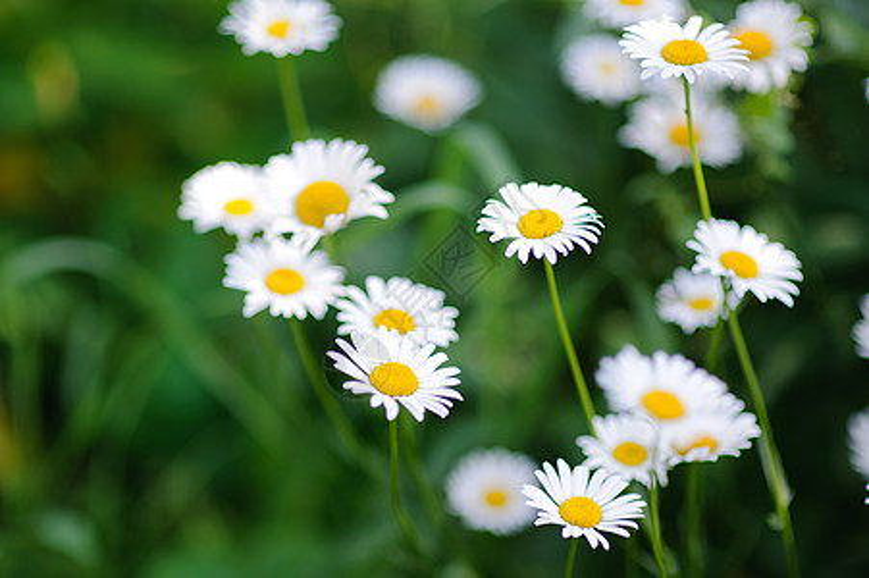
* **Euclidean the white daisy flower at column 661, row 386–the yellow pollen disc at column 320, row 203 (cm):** 12.1
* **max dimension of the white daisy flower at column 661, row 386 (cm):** 4.6
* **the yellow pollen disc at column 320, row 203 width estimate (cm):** 1.7
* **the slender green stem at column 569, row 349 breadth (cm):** 0.2
